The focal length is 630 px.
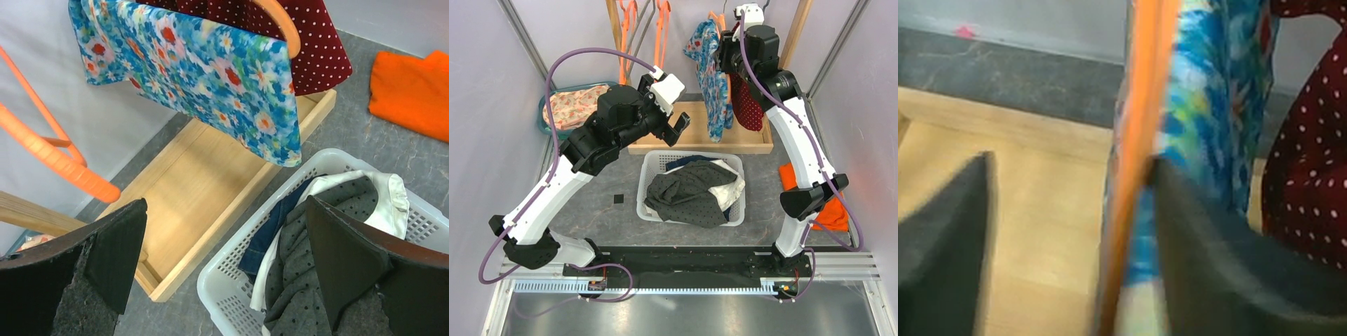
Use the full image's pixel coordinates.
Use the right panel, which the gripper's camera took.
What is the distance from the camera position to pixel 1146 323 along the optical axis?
0.192 metres

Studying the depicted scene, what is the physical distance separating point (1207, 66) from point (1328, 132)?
0.084 m

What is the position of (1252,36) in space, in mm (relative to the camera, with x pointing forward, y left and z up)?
(324, -67, 68)

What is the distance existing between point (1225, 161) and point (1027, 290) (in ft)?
1.199

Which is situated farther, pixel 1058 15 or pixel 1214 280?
pixel 1058 15

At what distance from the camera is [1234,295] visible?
0.257 ft

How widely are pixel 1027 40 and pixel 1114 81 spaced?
111mm

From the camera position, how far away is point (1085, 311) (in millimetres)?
567

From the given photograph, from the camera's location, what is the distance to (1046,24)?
659 millimetres

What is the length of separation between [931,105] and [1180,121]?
44.6cm

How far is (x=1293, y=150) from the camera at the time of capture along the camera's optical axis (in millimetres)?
322

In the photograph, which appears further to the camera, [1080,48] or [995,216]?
[1080,48]

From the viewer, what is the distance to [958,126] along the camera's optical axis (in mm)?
631

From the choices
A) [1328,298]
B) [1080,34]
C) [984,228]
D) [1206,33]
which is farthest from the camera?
[1080,34]

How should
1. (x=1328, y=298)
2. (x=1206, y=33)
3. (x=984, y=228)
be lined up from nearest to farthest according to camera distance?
(x=1328, y=298) < (x=984, y=228) < (x=1206, y=33)

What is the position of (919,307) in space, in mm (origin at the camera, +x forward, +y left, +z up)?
(85, 27, -19)

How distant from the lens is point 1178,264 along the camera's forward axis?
11.9 cm

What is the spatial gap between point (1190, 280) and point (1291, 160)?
0.226 metres

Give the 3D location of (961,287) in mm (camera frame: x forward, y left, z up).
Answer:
(115, 29, -21)

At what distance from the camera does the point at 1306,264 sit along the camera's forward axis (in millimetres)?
89

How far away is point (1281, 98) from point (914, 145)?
1.237 feet

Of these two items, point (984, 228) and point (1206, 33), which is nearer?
point (984, 228)

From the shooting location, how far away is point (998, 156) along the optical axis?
62.9cm
